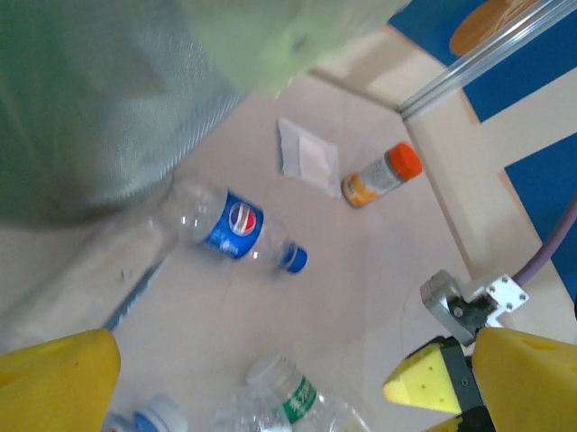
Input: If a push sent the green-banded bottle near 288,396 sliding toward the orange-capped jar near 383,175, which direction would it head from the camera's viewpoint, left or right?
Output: right
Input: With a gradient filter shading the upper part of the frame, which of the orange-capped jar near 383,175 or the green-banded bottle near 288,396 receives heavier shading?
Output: the orange-capped jar
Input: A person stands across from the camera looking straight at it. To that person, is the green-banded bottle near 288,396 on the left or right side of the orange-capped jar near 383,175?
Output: right
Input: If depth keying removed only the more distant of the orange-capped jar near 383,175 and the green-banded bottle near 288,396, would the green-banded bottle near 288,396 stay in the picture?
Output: yes
